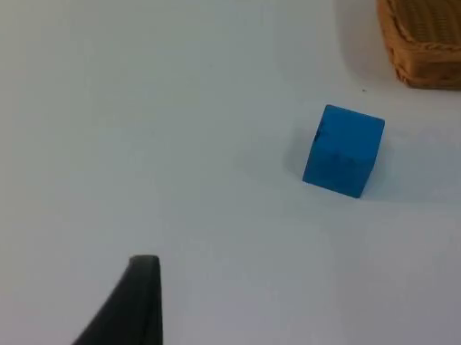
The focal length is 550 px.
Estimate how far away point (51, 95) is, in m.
0.54
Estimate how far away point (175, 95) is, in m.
0.54
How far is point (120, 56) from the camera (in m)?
0.58
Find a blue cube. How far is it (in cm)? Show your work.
Location: (347, 140)
Endpoints: (331, 189), (356, 112)
Span in pixels = sqrt((356 - 331)^2 + (189 - 112)^2) = 81 px
Physical span: about 6.6 cm
Depth = focal length * physical span / span in pixels = 550 * 6.6 / 81 = 44.8 cm
